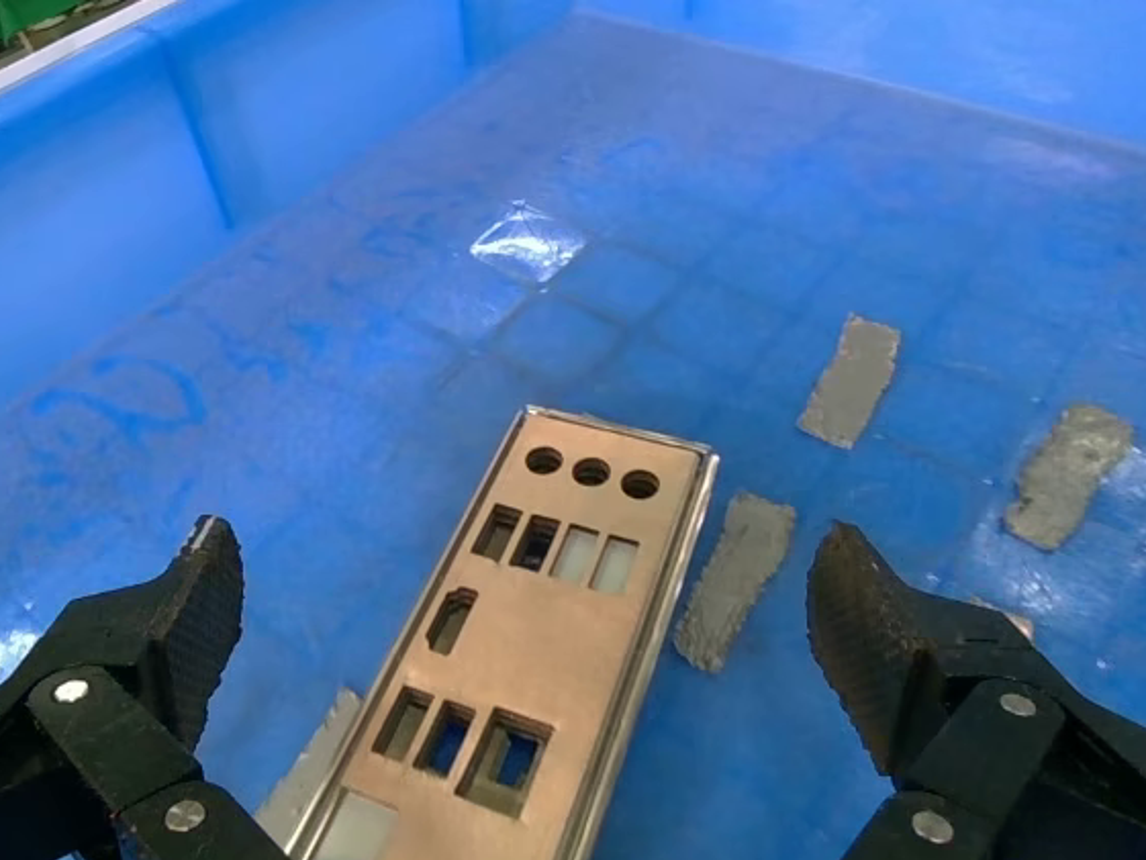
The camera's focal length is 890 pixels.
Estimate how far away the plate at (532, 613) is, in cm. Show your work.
True size ≈ 5.2 cm
Opposite edges: (399, 640), (635, 720)
Apparent size = √((635 - 399)² + (720 - 640)²) = 249 px
Depth = focal length · true size / apparent size = 890 · 5.2 / 249 = 18.6 cm
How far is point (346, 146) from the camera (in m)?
0.333
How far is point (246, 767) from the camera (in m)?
0.193
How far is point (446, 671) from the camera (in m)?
0.184
